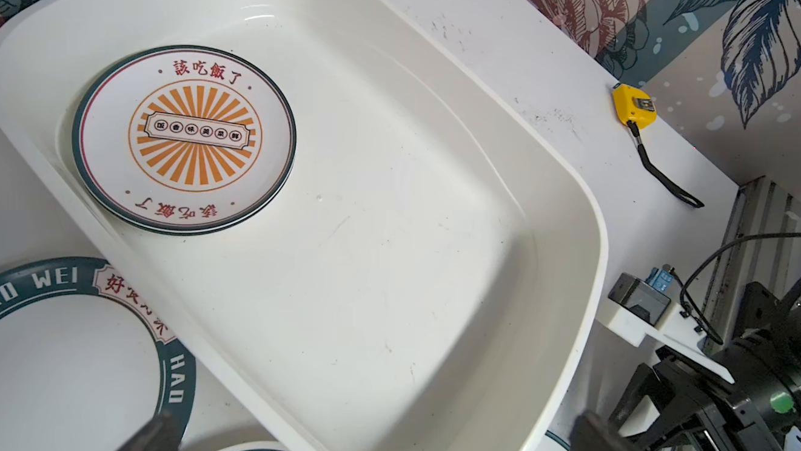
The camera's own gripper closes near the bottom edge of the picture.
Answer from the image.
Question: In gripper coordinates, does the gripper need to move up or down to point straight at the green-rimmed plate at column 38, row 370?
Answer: Down.

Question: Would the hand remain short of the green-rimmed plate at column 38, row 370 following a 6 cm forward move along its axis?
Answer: Yes.

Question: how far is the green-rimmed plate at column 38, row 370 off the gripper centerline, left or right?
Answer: Left: 23.0 cm.

